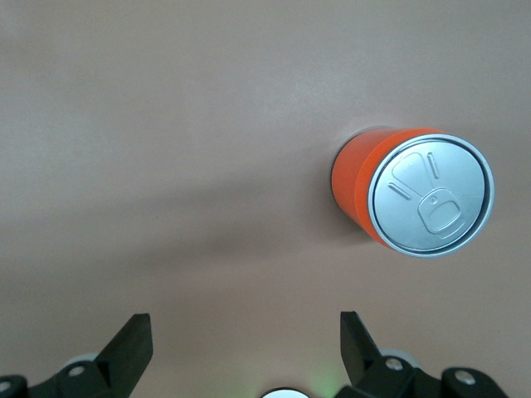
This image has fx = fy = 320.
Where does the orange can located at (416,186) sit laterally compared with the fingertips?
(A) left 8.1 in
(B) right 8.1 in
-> (B)
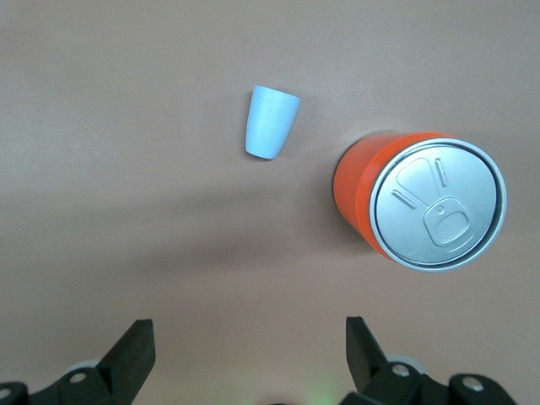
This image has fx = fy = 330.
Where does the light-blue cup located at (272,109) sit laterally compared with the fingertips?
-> Right 0.6 in
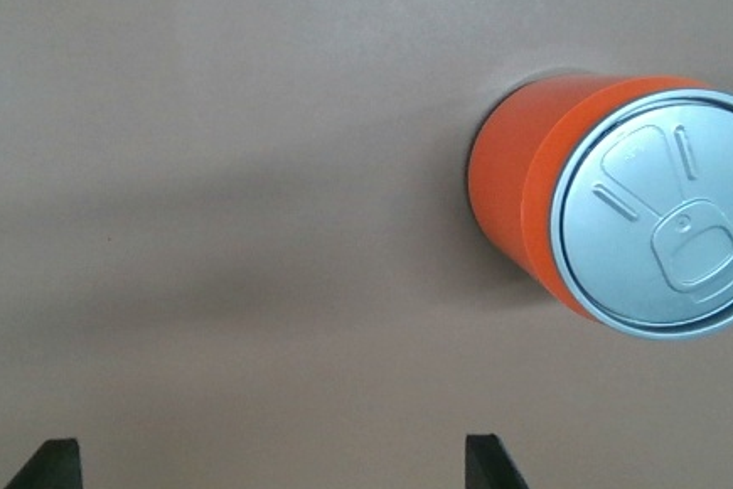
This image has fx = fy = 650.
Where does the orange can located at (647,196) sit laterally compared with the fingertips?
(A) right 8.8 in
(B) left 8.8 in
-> (A)
